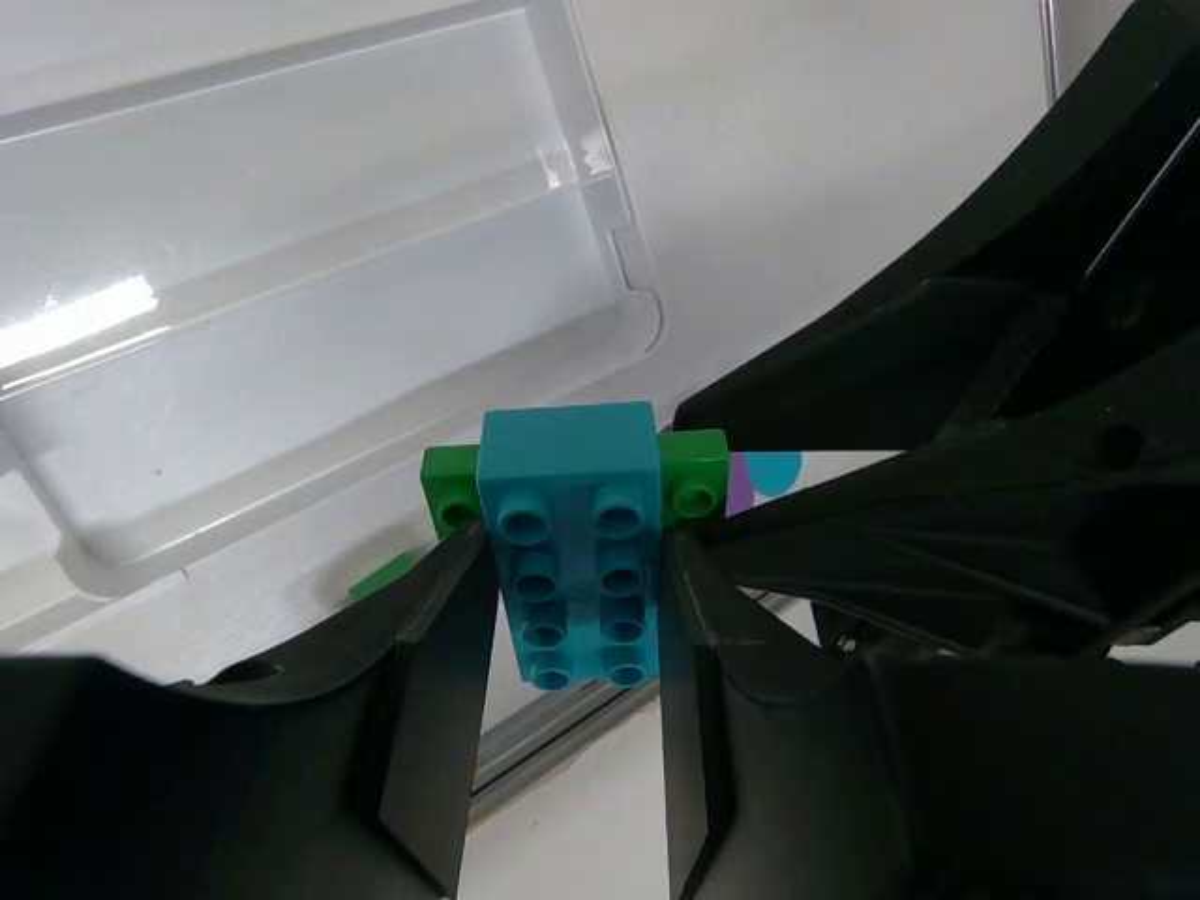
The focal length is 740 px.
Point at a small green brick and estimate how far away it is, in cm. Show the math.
Location: (694, 458)
Endpoints: (692, 432), (697, 528)
Size in the image = √((697 − 692)² + (528 − 432)²) = 96 px
Real size ≈ 2.0 cm
Depth = focal length × real size ÷ size in the image = 740 × 2.0 ÷ 96 = 15.4 cm
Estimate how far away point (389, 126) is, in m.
0.312
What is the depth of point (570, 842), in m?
0.432
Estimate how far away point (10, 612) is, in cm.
28.2
